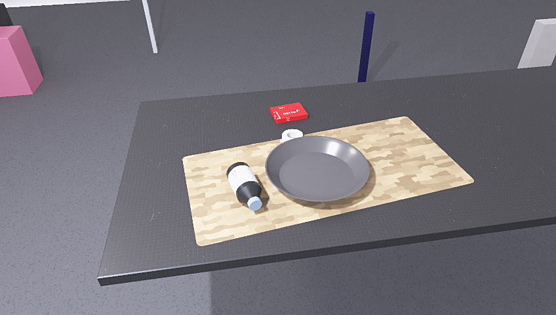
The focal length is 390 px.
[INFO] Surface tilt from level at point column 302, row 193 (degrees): 1
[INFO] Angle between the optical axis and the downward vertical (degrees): 52
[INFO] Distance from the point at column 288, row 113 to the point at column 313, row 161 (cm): 23.4
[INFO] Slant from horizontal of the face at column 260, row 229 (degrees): 0
